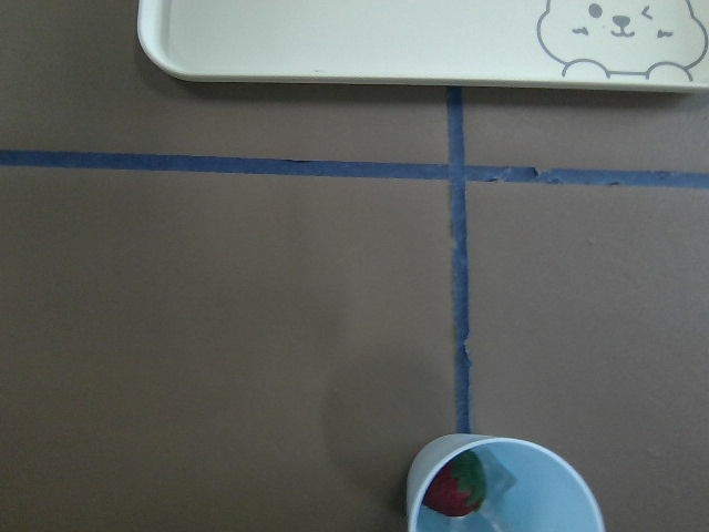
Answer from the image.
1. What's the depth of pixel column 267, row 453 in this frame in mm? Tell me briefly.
Around 293 millimeters.
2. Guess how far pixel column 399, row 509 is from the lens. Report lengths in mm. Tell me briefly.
Around 287 millimeters.
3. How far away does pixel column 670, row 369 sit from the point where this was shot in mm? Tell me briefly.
Depth: 299 millimeters.
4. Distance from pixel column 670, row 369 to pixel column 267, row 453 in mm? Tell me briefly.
Close to 238 millimeters.
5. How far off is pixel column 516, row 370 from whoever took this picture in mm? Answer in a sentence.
Pixel column 516, row 370 sits about 300 millimeters away.
